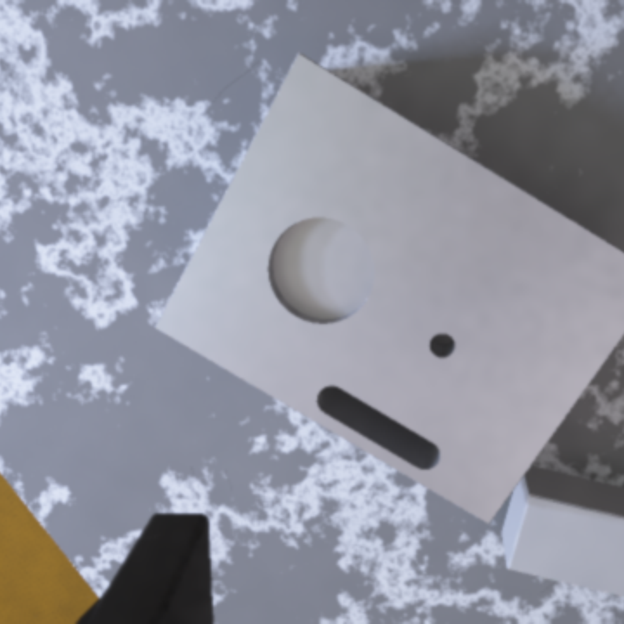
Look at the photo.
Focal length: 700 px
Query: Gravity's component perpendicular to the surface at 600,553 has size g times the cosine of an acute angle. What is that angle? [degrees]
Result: around 0 deg
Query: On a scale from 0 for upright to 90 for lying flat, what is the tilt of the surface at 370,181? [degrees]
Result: around 90 deg
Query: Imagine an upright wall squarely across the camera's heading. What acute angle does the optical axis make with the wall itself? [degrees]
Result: around 17 deg
